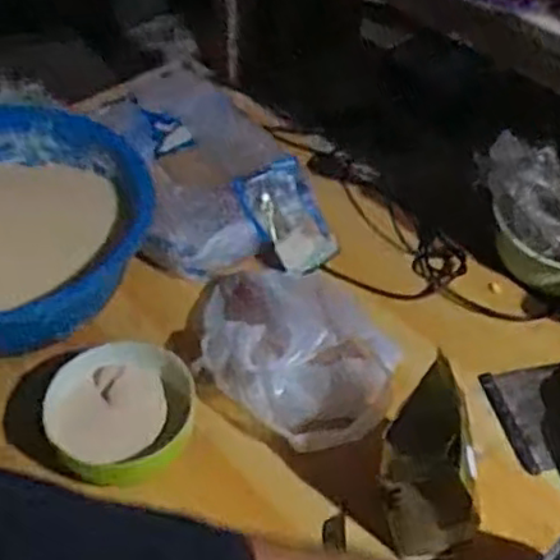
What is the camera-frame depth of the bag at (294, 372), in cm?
80.2
